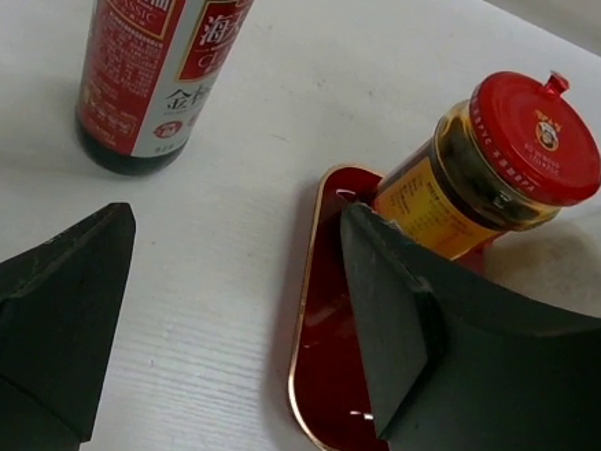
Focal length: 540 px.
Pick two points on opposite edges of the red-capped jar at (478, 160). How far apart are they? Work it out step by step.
Physical size ≈ 5.9 cm
Endpoints: (453, 109), (513, 229)
Size in the image = √((513 − 453)² + (229 − 109)²) = 134 px
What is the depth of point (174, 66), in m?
0.22
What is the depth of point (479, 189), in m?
0.22
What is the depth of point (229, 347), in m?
0.27
